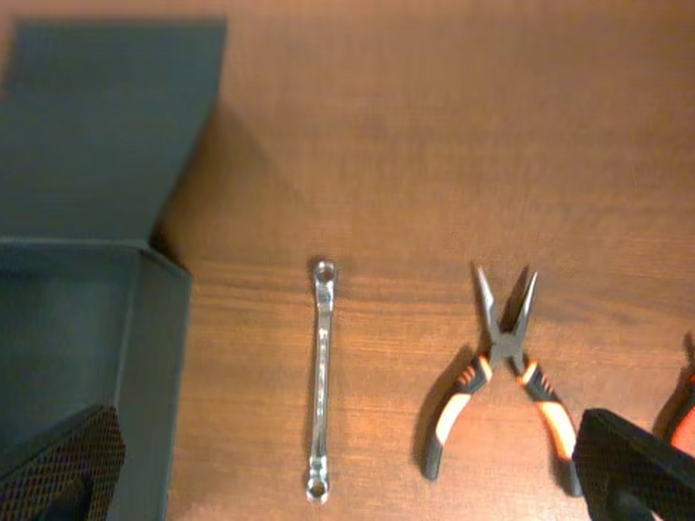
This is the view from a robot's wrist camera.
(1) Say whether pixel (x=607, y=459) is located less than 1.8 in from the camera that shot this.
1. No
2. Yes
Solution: 1
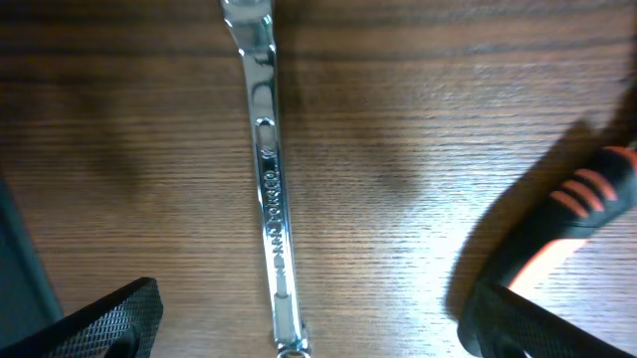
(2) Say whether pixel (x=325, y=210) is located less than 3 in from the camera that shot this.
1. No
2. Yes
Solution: 1
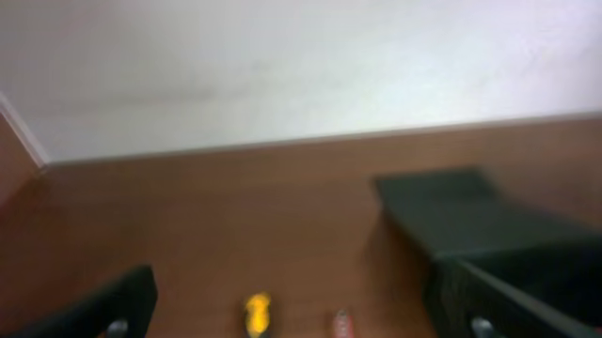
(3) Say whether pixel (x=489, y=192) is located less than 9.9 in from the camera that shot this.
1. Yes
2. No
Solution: 2
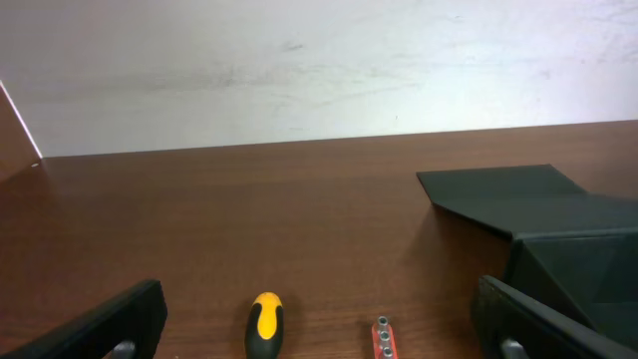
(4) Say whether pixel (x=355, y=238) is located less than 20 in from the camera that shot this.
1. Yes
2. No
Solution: 1
